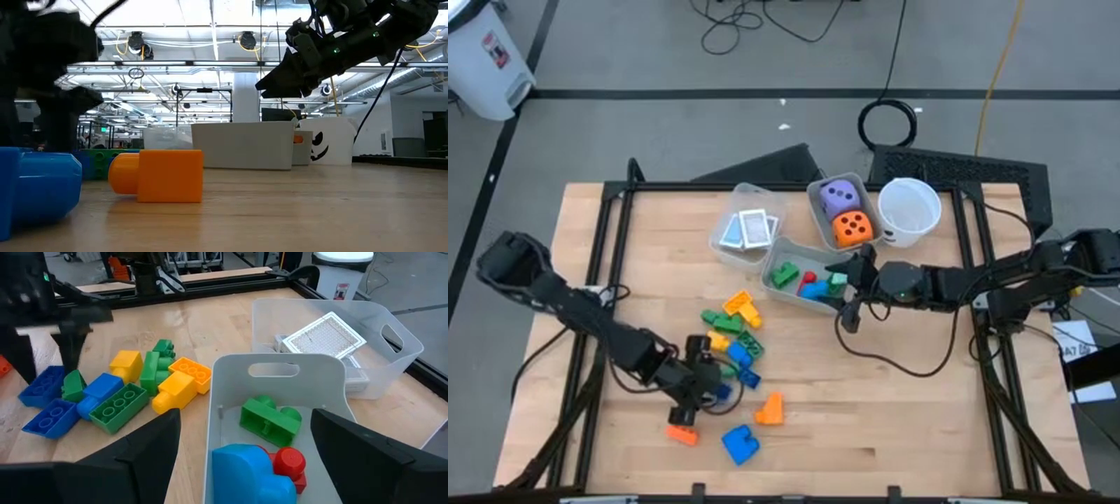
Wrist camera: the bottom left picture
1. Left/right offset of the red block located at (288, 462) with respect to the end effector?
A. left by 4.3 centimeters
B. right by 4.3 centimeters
B
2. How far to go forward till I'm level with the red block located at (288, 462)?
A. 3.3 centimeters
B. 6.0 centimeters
B
